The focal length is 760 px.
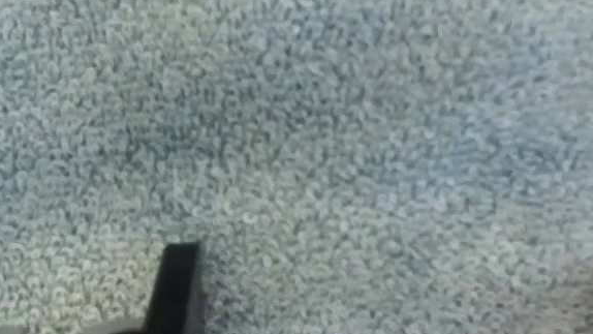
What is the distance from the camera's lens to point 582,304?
6.40 inches

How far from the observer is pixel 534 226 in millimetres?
163

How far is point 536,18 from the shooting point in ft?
0.520

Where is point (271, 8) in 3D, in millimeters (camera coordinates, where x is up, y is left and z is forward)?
(33, 5, 161)

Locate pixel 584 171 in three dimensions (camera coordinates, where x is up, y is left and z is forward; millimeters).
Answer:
(-1, -61, 162)

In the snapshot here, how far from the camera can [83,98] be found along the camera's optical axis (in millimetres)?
166

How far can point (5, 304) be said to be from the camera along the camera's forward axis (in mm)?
168

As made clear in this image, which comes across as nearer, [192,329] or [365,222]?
[192,329]

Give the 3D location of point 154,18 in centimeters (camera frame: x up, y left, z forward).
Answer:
(3.2, 3.1, 16.3)

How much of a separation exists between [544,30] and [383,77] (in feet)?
0.112

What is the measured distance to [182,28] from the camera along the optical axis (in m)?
0.163

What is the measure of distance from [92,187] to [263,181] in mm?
38

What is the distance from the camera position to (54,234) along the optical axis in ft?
0.549

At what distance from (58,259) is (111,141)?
0.029 meters

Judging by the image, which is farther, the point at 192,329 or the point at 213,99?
the point at 213,99

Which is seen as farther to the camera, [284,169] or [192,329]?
[284,169]

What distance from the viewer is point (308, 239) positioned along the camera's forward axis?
16.4 centimetres

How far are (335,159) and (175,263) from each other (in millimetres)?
43

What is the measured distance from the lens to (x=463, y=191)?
0.163m

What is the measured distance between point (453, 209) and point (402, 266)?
0.054 feet

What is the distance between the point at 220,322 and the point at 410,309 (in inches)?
1.64
